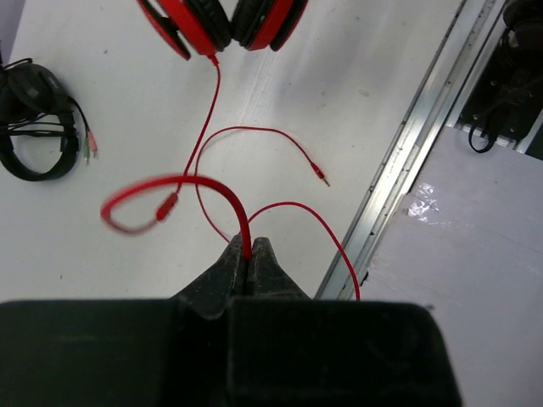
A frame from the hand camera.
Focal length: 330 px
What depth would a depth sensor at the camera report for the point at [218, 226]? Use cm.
49.8 cm
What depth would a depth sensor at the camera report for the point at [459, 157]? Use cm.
38.9 cm
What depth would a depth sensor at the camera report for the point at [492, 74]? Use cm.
37.0 cm
